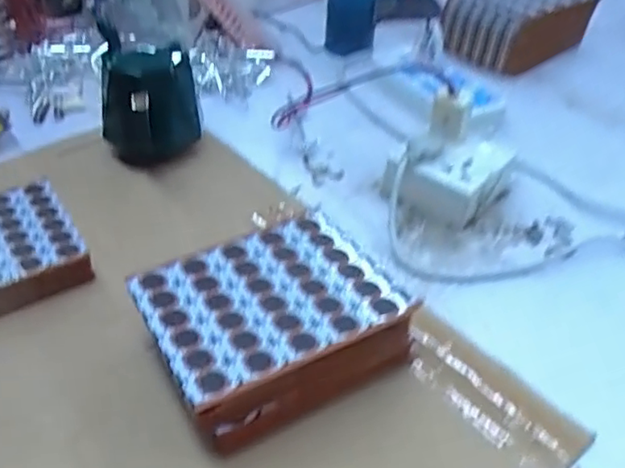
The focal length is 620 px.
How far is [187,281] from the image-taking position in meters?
0.399

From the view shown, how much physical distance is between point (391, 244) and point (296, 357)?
0.215 metres

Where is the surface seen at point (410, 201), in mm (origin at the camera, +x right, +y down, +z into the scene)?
(88, -29, 575)

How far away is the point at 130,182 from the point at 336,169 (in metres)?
0.204

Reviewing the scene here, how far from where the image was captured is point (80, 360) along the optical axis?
421mm

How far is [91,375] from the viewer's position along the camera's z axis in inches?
16.20

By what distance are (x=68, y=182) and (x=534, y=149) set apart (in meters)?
0.470

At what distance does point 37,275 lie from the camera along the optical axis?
1.449 ft

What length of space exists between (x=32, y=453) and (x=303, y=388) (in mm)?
170

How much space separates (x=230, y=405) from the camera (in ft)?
1.126

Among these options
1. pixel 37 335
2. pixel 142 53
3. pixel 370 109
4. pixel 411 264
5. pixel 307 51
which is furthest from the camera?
pixel 307 51

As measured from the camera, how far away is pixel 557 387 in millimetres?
440

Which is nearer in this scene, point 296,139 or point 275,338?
point 275,338

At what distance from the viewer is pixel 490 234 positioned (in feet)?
1.837

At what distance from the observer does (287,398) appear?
1.234 ft

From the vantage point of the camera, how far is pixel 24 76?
719 mm

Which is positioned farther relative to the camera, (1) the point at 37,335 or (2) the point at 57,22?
(2) the point at 57,22

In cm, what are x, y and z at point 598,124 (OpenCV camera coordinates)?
(31.6, -12.2, 72.5)

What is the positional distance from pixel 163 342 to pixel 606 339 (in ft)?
1.052

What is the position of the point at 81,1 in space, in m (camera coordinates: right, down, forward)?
(-0.332, -0.335, 0.872)

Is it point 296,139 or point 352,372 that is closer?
point 352,372

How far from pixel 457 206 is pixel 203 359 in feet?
0.979

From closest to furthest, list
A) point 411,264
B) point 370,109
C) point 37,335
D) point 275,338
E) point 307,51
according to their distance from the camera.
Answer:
point 275,338
point 37,335
point 411,264
point 370,109
point 307,51
